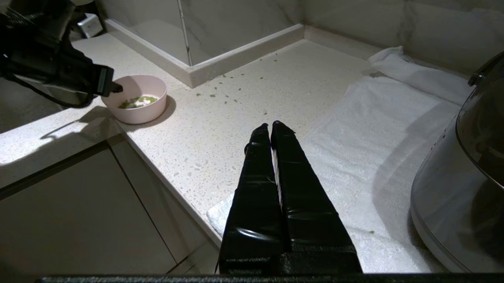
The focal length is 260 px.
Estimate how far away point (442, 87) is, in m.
0.501
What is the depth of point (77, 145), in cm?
48.8
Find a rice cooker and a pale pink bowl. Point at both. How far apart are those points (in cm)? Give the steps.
Rice cooker: pixel (464, 188), depth ≈ 22.9 cm
Pale pink bowl: pixel (135, 111), depth ≈ 46.1 cm
Difference in the image plane ≈ 41.2 cm
Depth difference = 46.1 - 22.9 = 23.2 cm
Distance = √(difference in the image plane² + depth difference²) = √(41.2² + 23.2²) = 47.3 cm
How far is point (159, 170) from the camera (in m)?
0.410
